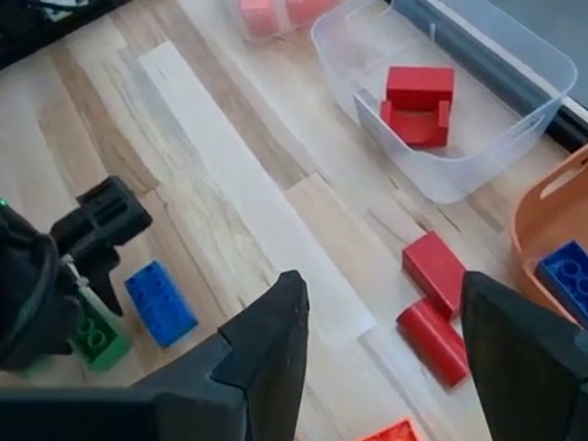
To point straight at the small green studded plastic brick at <98, 342>, the robot's hand shifts in its camera picture down.
The blue block at <577, 282> is located twenty-six centimetres from the end effector's fingertips.
The remaining forward travel before the fingers are even with the small green studded plastic brick at <98, 342> is twenty-one centimetres.
